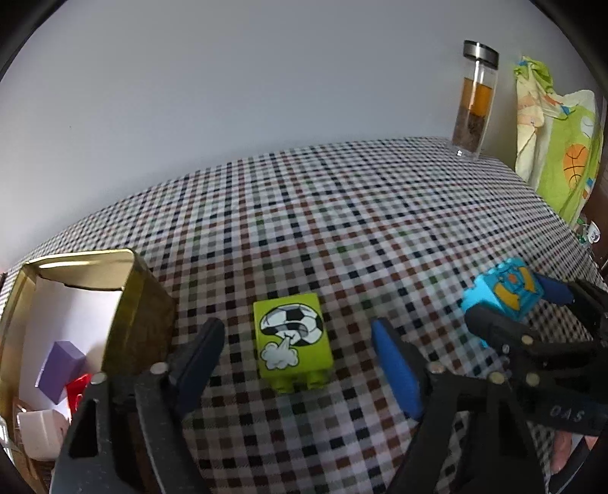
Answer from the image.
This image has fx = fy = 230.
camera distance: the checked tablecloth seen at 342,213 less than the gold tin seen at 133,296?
No.
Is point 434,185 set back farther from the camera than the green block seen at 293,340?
Yes.
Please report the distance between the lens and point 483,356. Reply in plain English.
Judging by eye, point 483,356 is 104 mm from the camera.
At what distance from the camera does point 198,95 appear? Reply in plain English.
Point 198,95 has a depth from the camera of 202 mm.
